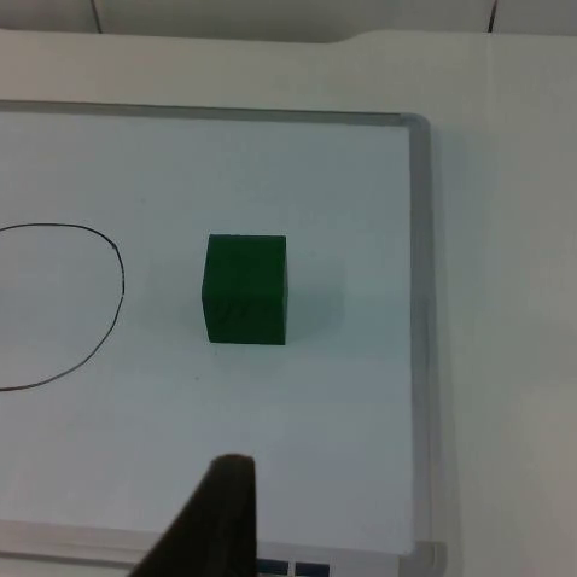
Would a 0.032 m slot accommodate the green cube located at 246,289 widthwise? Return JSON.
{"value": false}
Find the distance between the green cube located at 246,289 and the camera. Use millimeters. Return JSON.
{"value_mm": 430}
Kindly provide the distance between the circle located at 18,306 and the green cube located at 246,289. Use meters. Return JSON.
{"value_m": 0.171}
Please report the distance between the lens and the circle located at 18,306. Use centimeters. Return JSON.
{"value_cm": 49.7}
